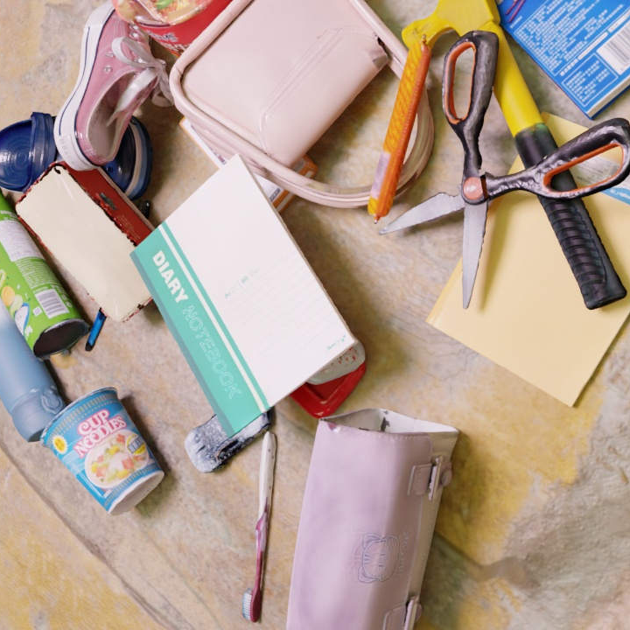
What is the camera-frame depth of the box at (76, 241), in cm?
83.6
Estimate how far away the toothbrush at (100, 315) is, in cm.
90.7
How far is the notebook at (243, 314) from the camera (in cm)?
71.2
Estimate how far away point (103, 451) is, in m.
0.80
